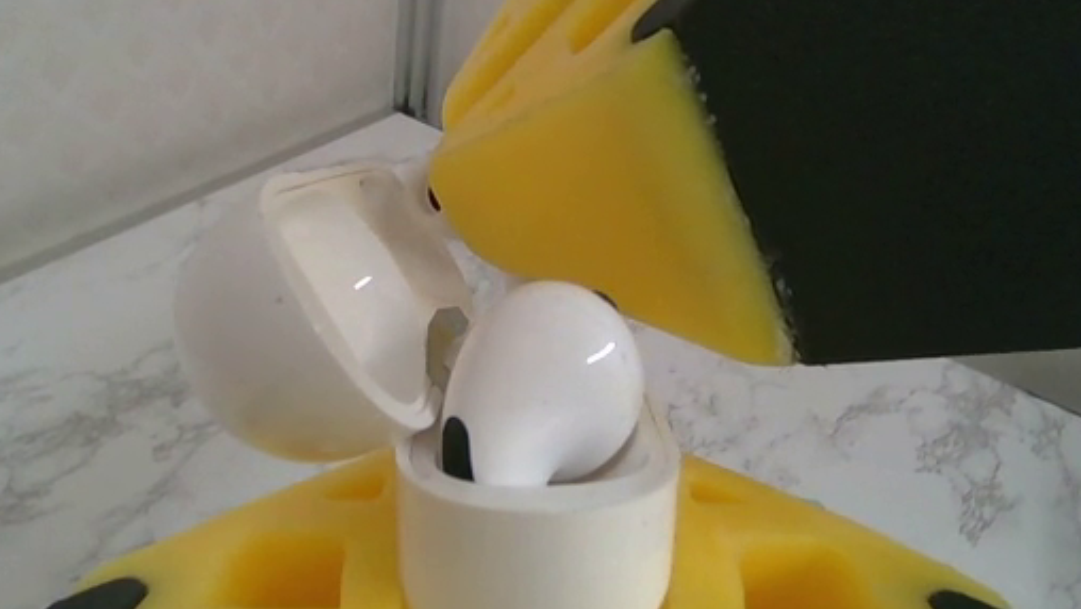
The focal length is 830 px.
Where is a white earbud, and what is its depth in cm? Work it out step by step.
Pixel: (543, 401)
Opposite edges: (450, 383), (643, 383)
Apparent span = 643 - 450 = 193 px
True span ≈ 1.4 cm
Depth = focal length · true span / apparent span = 830 · 1.4 / 193 = 6.0 cm
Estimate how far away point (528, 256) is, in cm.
8.7
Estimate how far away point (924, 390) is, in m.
0.61
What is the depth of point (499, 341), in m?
0.06
